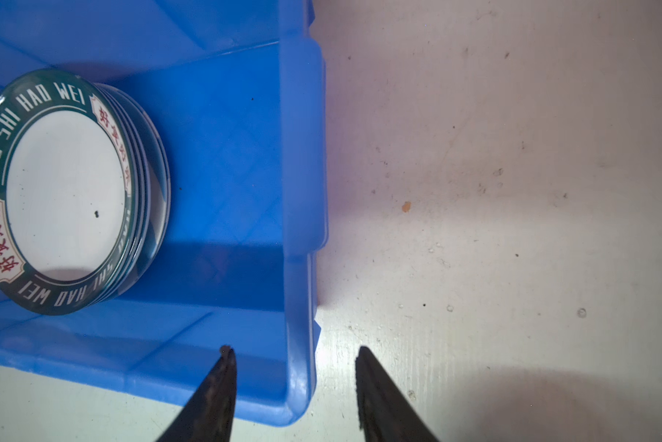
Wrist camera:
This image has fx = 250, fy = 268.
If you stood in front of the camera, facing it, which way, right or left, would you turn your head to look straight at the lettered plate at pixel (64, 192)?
right
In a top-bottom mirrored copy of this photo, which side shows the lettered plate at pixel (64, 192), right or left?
left
